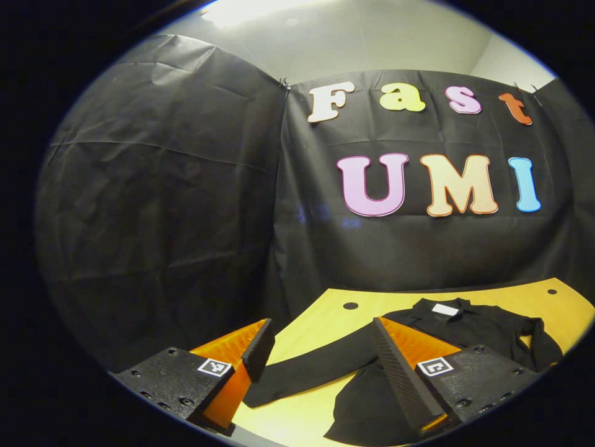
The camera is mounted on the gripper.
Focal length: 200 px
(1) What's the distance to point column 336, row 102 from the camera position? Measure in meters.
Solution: 0.863 m, roughly.
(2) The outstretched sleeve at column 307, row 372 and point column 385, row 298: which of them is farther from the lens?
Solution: Farther: point column 385, row 298
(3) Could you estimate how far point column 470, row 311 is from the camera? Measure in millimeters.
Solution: Point column 470, row 311 sits about 340 mm away.
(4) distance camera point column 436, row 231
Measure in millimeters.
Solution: Somewhere near 631 mm.
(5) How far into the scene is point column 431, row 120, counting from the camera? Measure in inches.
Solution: That's 23.9 in.
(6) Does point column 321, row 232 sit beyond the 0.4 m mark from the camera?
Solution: Yes
